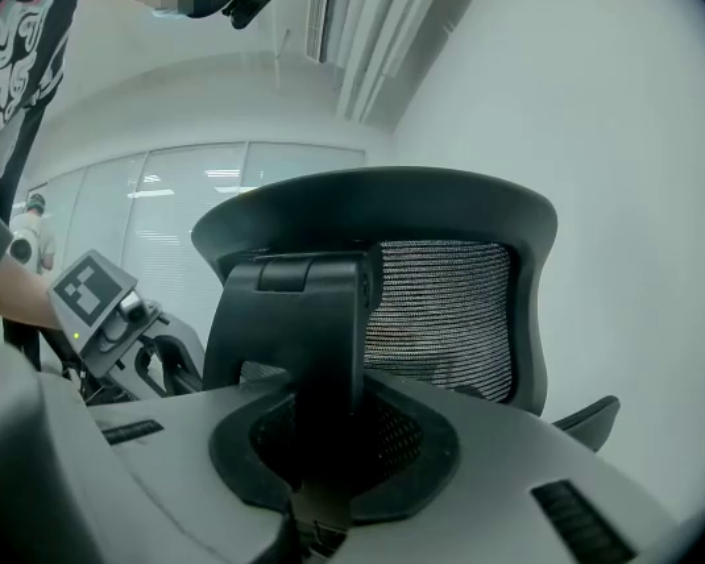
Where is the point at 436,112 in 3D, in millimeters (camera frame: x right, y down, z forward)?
(576, -1105, 1000)

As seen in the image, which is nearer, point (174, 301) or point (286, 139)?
point (174, 301)

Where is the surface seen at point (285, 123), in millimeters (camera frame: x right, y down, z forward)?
(-619, -1471, 1461)

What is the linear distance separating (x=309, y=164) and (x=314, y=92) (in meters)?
0.926

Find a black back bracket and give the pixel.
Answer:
(302, 324)

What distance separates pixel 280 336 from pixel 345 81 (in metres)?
1.985

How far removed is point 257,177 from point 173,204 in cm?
79.3

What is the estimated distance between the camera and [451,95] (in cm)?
83.5

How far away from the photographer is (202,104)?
4.115 ft

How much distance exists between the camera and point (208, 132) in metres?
1.296

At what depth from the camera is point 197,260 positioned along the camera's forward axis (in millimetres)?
1314

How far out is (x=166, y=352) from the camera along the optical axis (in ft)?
0.542

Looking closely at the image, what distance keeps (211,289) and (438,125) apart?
199.7cm

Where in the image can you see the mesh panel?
(443, 311)

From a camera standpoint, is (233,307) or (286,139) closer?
(233,307)

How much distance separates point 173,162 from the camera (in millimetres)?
1236

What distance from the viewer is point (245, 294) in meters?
0.085

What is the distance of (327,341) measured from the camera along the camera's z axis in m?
0.076

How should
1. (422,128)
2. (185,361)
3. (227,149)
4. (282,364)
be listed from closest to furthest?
(282,364) → (185,361) → (422,128) → (227,149)
